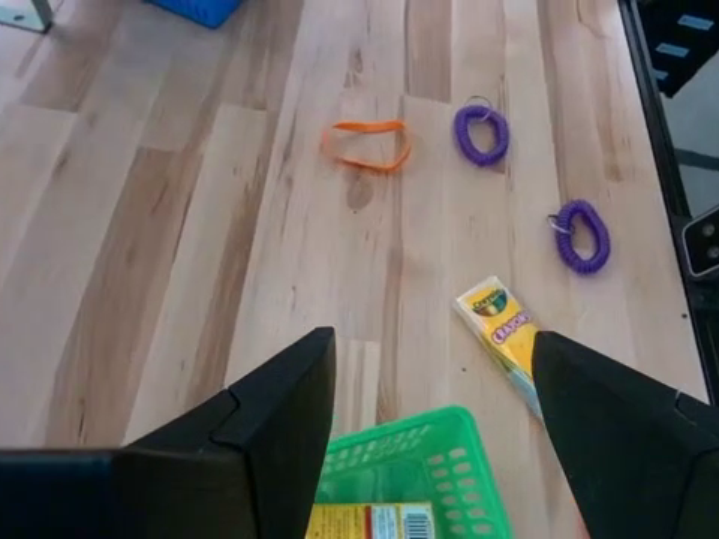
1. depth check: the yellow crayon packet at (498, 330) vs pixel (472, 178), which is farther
Pixel (472, 178).
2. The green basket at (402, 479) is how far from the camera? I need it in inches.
10.1 in.
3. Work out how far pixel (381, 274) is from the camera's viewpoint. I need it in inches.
12.6 in.
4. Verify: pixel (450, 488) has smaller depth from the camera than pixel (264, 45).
Yes.
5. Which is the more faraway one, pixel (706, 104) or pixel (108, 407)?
Pixel (706, 104).
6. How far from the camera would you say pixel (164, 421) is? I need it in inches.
10.4 in.
